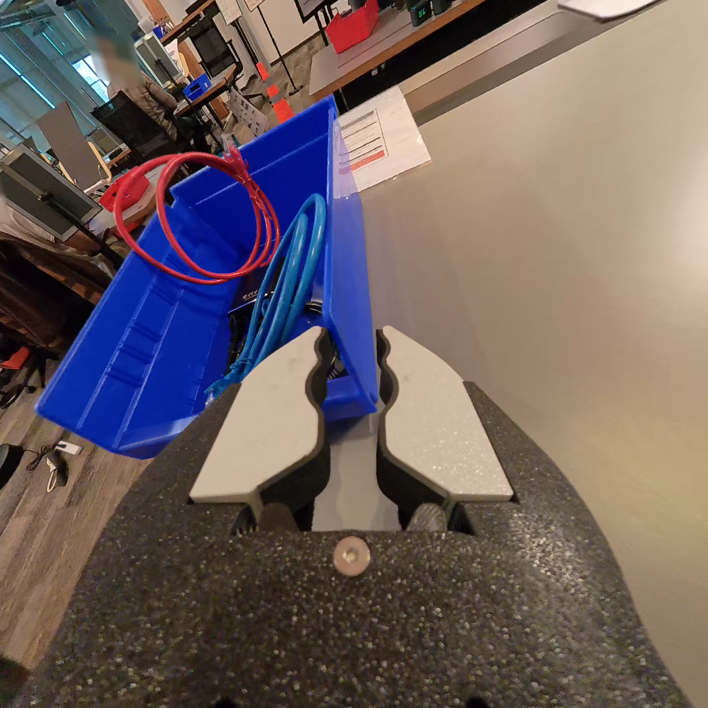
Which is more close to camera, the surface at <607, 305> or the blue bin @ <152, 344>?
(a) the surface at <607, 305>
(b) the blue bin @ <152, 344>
a
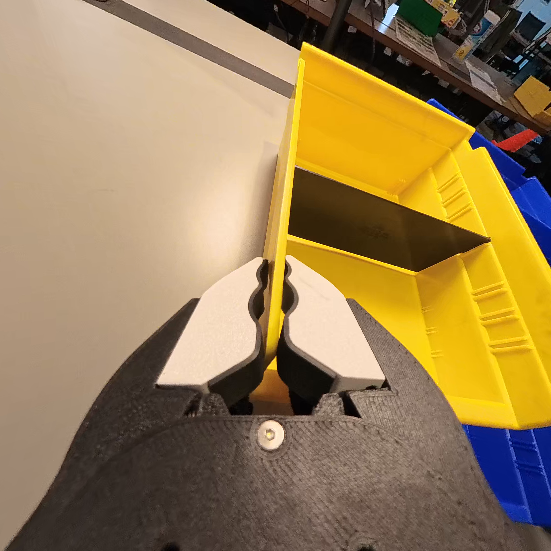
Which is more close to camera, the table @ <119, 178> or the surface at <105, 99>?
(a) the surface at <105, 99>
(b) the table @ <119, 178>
b
